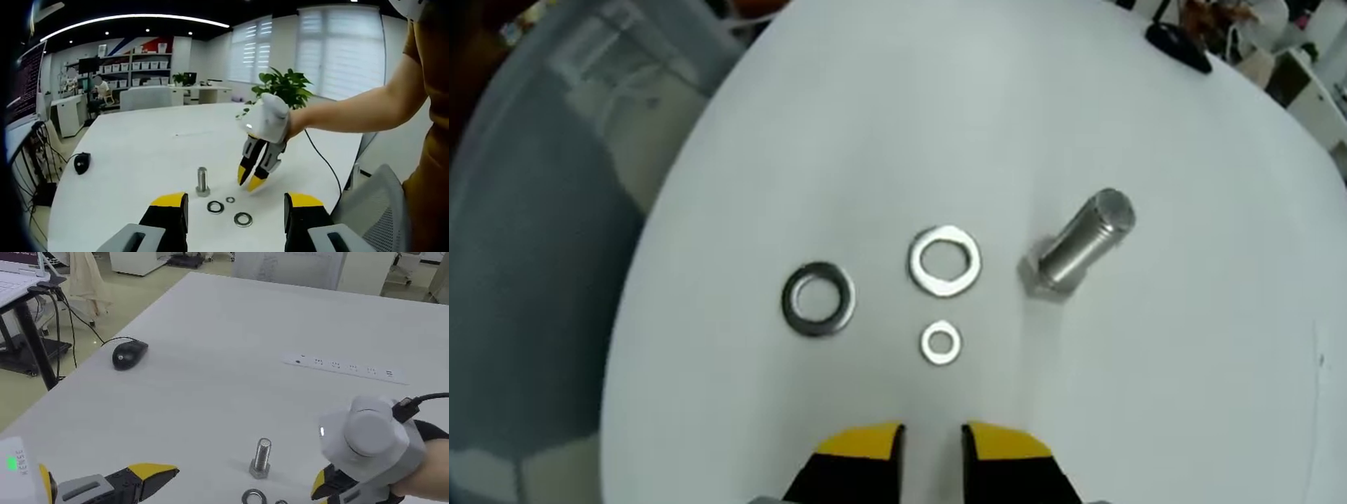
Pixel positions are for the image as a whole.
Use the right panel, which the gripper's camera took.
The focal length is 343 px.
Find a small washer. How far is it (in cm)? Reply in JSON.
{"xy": [940, 342], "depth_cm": 14.9}
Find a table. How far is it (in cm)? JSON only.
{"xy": [877, 73], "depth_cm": 21.0}
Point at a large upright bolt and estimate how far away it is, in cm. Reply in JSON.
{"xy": [1078, 244], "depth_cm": 11.8}
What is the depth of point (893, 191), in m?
0.17
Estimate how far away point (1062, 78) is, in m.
0.22
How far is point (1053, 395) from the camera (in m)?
0.14
